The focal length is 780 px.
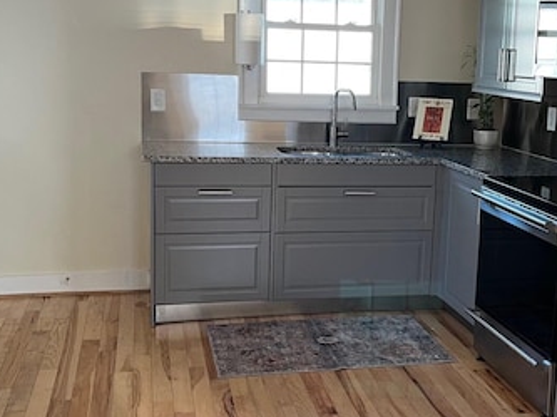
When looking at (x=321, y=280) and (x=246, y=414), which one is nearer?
(x=246, y=414)

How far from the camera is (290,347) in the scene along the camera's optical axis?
3884 millimetres

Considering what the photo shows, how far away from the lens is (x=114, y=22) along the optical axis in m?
4.44

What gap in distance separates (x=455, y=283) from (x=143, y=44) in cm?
218

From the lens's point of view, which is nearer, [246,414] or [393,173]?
[246,414]

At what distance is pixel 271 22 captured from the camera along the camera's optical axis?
179 inches

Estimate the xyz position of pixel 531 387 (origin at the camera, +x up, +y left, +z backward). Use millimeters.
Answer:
(-744, -1049, -3201)

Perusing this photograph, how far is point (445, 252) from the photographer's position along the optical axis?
13.8 feet

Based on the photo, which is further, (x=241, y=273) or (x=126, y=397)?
(x=241, y=273)

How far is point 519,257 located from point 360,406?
923mm

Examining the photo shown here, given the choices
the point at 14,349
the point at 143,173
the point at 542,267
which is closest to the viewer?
the point at 542,267

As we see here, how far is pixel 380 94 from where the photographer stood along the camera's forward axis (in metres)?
4.73

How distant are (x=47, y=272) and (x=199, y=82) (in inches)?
54.7

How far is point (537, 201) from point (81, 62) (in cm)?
264

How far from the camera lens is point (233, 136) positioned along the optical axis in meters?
4.61

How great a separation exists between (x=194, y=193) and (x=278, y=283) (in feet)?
2.18

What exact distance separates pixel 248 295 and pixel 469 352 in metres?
1.19

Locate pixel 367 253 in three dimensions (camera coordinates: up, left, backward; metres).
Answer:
(-0.25, -0.49, -4.27)

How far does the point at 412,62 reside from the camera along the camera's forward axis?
4743 millimetres

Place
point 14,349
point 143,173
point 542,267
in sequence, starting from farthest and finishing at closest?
1. point 143,173
2. point 14,349
3. point 542,267

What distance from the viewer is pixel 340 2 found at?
4595 millimetres

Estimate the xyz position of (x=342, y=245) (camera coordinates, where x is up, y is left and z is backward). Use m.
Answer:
(-0.20, -0.35, -4.24)

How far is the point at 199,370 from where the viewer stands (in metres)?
3.62
